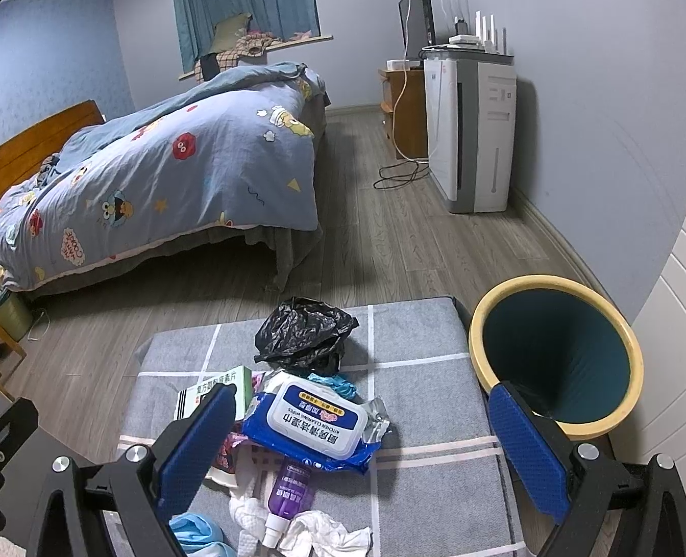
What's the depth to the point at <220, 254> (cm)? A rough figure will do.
about 110 centimetres
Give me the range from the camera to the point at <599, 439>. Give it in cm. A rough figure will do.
about 40 centimetres
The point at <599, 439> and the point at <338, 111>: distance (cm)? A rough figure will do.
about 325 centimetres
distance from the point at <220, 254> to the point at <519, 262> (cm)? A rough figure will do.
about 101 centimetres
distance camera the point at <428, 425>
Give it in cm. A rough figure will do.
about 31 centimetres
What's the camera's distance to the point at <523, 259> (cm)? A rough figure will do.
about 84 centimetres
